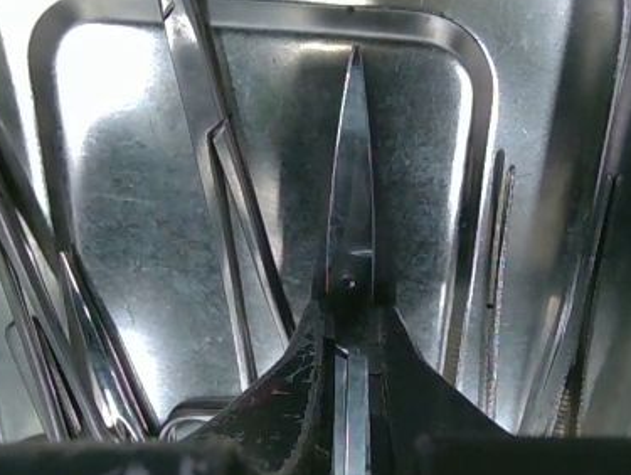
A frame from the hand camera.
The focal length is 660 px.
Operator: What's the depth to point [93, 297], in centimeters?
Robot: 16.1 cm
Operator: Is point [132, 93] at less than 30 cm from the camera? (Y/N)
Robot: Y
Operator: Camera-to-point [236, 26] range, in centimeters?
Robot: 13.0 cm
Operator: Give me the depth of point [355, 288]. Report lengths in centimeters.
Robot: 14.1 cm
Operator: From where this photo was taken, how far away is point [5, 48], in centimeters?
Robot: 13.8 cm
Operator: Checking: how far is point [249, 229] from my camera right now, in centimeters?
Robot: 14.7 cm
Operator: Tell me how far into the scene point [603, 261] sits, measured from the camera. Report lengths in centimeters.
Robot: 13.5 cm
